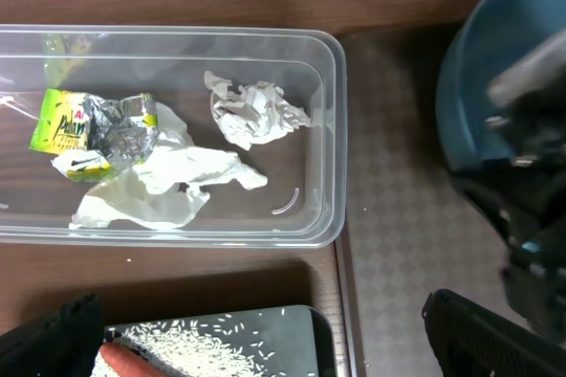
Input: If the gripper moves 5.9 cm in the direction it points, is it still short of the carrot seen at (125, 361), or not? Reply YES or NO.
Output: YES
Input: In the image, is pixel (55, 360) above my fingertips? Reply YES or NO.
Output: NO
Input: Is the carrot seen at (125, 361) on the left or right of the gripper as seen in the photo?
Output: left
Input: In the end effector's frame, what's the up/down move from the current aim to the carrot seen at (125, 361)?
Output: down: 18.0 cm
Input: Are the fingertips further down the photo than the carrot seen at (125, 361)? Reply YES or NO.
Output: NO
